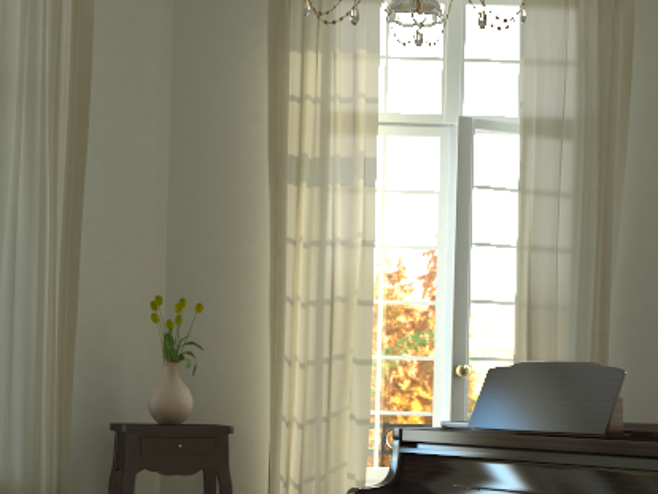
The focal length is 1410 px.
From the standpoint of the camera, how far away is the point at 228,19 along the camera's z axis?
24.0 ft

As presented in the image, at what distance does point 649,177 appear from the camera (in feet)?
23.0

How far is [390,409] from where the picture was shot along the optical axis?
7.34 meters

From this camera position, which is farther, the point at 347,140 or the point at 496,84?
the point at 496,84

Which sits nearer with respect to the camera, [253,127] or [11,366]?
[11,366]

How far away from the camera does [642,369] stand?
692 centimetres

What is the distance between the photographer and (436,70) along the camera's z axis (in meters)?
7.50

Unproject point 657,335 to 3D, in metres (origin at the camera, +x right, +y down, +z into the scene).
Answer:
(1.64, 0.44, 6.92)

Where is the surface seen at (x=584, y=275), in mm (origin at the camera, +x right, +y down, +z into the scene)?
(1243, 134, 6820)

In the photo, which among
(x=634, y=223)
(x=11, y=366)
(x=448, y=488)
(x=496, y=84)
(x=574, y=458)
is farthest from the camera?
(x=496, y=84)

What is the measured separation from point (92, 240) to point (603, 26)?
268 centimetres

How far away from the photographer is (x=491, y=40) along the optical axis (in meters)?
7.48

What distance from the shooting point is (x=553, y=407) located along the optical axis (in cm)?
529

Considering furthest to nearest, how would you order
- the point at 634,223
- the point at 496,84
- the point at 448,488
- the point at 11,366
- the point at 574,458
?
1. the point at 496,84
2. the point at 634,223
3. the point at 11,366
4. the point at 448,488
5. the point at 574,458

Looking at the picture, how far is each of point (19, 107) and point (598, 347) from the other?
288 centimetres

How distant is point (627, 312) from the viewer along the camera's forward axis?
22.8ft

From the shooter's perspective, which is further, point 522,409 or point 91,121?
point 91,121

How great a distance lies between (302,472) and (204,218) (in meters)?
1.38

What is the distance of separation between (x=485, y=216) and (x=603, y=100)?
32.6 inches

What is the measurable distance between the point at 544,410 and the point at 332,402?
180 centimetres

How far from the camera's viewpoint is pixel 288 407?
6875mm

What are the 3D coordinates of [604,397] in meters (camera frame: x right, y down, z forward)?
(1.02, 0.55, 5.12)

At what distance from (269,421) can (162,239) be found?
1052 mm
